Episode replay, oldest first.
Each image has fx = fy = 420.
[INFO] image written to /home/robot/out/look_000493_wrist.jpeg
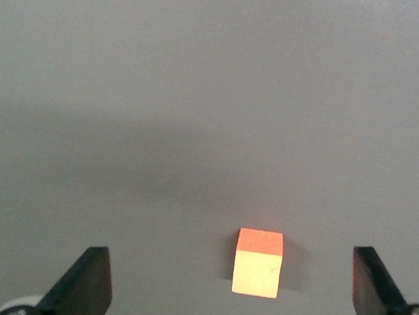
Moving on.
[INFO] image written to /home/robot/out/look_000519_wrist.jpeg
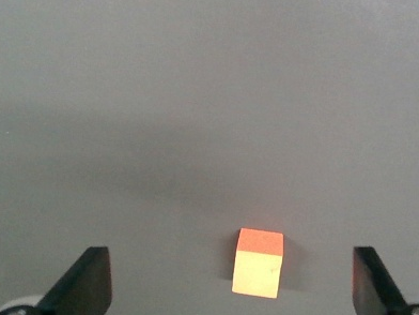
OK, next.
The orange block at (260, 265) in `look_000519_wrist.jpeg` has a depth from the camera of 54 cm.
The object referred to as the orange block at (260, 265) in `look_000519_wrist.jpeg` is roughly 9 cm long.
